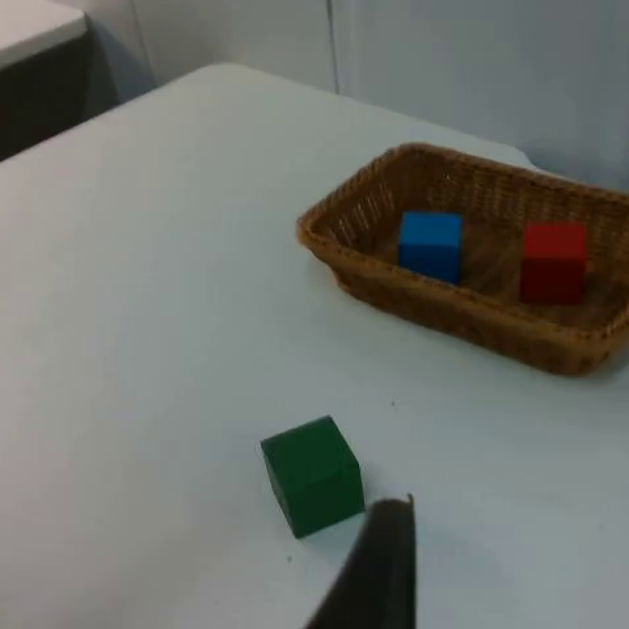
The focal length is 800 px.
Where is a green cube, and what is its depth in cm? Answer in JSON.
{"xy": [312, 464], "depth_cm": 49.6}
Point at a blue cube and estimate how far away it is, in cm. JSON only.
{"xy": [431, 235], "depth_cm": 65.4}
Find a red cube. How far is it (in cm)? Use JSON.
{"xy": [553, 271], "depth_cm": 63.6}
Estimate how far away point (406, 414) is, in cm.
58.9
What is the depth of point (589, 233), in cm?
69.9
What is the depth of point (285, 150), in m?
0.913
